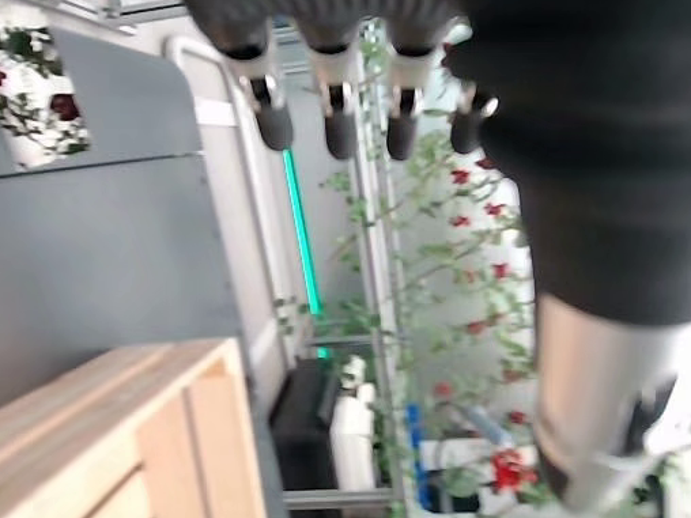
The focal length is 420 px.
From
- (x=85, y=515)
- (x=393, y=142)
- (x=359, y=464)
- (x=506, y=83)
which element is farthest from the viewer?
(x=359, y=464)

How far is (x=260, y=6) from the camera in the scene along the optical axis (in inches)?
3.20

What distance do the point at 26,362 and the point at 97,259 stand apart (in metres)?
0.100

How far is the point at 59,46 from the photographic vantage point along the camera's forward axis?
0.368 metres

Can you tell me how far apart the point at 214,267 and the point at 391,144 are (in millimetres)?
422

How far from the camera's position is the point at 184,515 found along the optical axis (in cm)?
38.7

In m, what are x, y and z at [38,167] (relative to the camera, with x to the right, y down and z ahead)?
(-0.221, -0.065, 0.340)

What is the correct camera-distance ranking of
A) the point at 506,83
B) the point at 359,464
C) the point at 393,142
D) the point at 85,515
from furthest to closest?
the point at 359,464 → the point at 85,515 → the point at 393,142 → the point at 506,83

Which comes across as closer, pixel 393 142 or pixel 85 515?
pixel 393 142

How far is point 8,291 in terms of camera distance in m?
0.305

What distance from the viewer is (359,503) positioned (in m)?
1.070

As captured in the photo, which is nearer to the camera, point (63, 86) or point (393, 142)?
point (393, 142)

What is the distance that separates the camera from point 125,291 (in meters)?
0.411

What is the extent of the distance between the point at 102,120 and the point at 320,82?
33.3cm

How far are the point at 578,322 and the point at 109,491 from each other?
1.323 feet

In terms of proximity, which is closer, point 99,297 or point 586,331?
point 586,331

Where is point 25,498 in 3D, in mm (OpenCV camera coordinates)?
(-131, 99, 184)

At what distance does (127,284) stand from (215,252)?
16.1 cm

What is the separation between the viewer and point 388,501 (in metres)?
1.037

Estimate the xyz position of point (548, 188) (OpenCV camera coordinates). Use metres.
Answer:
(0.030, -0.011, 0.061)

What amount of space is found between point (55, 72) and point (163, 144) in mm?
142

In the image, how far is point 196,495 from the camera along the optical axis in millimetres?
383

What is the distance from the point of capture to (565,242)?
6.4 cm
